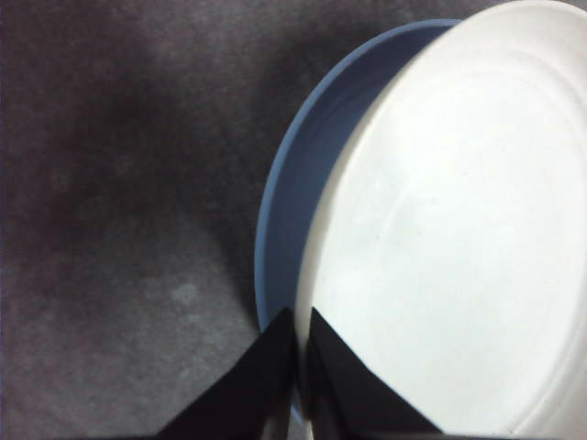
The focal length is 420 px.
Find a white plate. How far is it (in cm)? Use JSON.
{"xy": [445, 256], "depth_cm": 14.8}
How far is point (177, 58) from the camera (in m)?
0.15
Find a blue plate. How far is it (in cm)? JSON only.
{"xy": [318, 132], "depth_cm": 16.8}
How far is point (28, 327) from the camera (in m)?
0.14
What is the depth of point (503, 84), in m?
0.14
